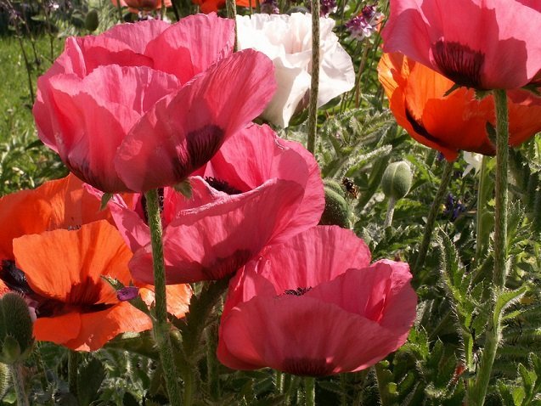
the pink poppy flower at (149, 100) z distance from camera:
0.663 meters.
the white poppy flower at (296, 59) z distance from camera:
0.978 meters.
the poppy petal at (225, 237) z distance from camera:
0.679 meters.
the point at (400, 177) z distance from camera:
1.036 meters.
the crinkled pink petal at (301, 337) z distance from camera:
0.681 meters.
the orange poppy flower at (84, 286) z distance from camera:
0.792 meters.
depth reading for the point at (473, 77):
0.759 meters.
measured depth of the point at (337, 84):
1.017 meters.
